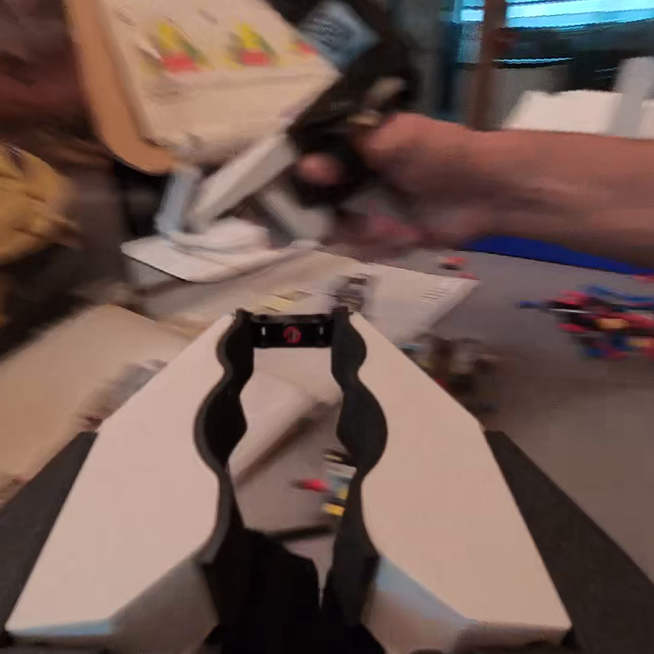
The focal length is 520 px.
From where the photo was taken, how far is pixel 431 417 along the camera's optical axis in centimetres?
10.0

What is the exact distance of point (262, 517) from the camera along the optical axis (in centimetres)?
25.6

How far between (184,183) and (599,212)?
39.6 cm

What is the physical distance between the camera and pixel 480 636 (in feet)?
0.20

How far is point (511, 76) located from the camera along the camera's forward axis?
5.08 metres

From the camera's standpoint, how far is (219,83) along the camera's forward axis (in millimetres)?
524

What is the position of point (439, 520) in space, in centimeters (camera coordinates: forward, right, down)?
(7.6, 1.7, 3.0)

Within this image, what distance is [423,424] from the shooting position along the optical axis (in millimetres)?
97

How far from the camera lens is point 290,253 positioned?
62.8 centimetres

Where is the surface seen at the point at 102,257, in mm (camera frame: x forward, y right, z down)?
(434, -189, -53)

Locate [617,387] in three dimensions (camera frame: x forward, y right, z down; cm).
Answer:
(36.4, 19.5, 4.5)

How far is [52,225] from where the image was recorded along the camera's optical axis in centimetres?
39.2

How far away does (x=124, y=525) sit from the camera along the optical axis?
0.238ft
